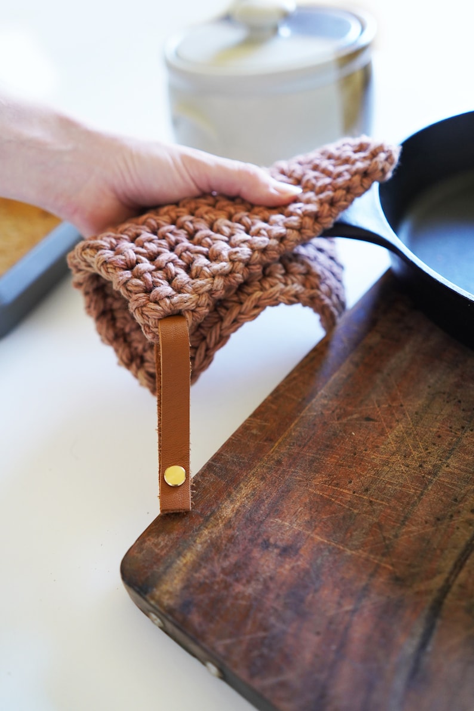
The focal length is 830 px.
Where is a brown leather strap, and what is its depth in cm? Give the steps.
Pixel: (174, 414)
Endpoints: (172, 316), (175, 510)
Size in the image = √((175 − 172)² + (510 − 316)²) = 194 px
True size ≈ 9.0 cm
Distance = focal length × true size ÷ size in the image = 830 × 9.0 ÷ 194 = 38.5 cm
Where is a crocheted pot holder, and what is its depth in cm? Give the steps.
Pixel: (224, 259)
Endpoints: (97, 322), (395, 163)
Size in the image = √((395 − 97)² + (322 − 163)²) = 338 px
True size ≈ 17.0 cm
Distance = focal length × true size ÷ size in the image = 830 × 17.0 ÷ 338 = 41.7 cm
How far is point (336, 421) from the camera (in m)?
0.40
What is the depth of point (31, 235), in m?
0.54
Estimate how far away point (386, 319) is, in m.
0.44
